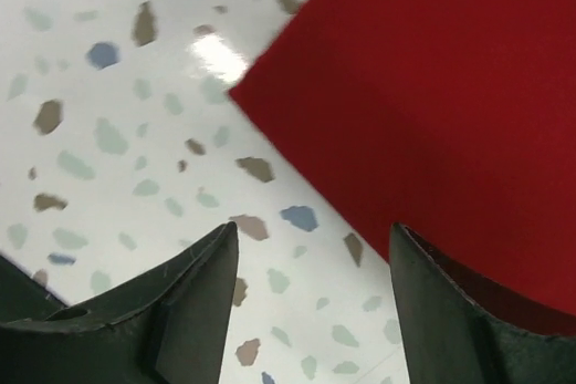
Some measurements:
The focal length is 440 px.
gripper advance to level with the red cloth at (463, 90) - 5.6 cm.
